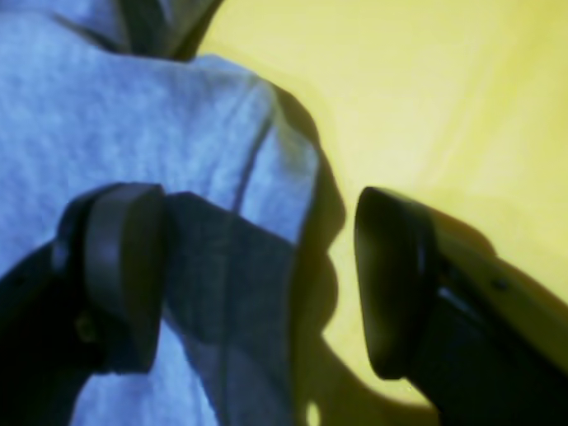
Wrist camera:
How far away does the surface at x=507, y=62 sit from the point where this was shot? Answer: 10.6 centimeters.
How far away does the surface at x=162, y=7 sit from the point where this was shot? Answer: 14.8 centimeters.
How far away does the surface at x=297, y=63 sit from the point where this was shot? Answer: 13.7 centimeters.
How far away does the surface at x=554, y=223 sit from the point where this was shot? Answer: 9.5 centimeters.
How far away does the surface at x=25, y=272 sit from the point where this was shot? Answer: 7.7 centimeters.
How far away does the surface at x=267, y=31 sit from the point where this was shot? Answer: 14.5 centimeters.
